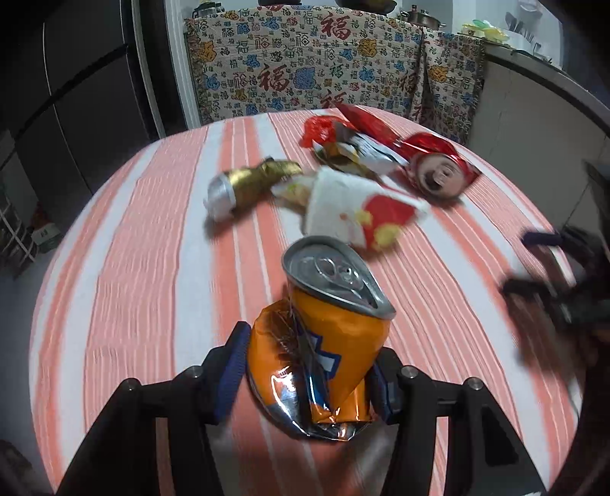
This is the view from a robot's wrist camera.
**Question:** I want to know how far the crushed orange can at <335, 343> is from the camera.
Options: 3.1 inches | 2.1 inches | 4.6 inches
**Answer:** 3.1 inches

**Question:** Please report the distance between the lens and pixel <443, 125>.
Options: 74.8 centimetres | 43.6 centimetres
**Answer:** 74.8 centimetres

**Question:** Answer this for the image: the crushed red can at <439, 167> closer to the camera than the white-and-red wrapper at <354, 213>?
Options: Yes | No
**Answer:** No

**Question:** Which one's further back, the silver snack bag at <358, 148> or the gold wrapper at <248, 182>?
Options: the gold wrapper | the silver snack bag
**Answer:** the silver snack bag

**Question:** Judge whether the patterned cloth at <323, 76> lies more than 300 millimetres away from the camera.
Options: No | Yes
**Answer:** Yes

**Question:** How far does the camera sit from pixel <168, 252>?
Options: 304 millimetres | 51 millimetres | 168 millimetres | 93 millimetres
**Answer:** 168 millimetres

